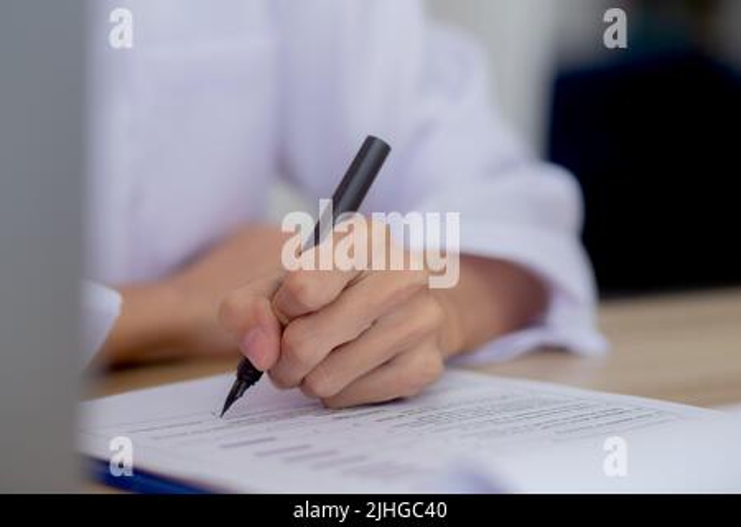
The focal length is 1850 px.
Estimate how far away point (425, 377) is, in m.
0.718
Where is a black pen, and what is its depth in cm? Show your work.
Pixel: (340, 205)
Edges: (221, 415), (379, 139)
Apparent span = sqrt((379 - 221)^2 + (415 - 139)^2) = 318 px
Physical span: about 12.3 cm
Distance = focal length * physical span / apparent span = 1850 * 12.3 / 318 = 71.6 cm
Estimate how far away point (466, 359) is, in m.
0.839
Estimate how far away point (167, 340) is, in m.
0.869
